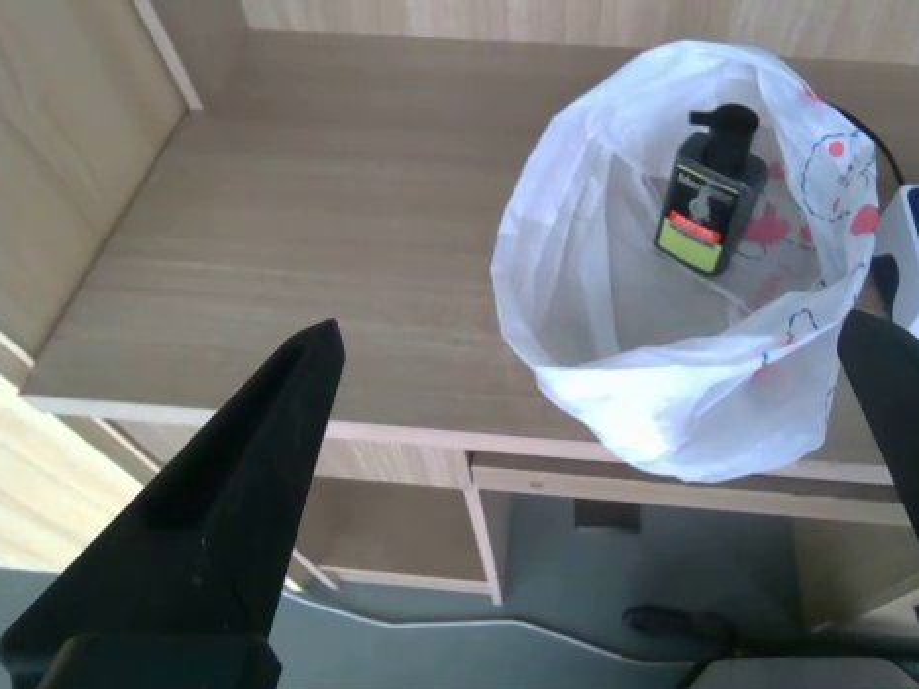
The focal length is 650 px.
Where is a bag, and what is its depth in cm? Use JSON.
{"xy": [688, 373], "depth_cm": 37.1}
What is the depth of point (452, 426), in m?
0.44
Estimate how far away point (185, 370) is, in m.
0.46
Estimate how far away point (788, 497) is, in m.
0.52
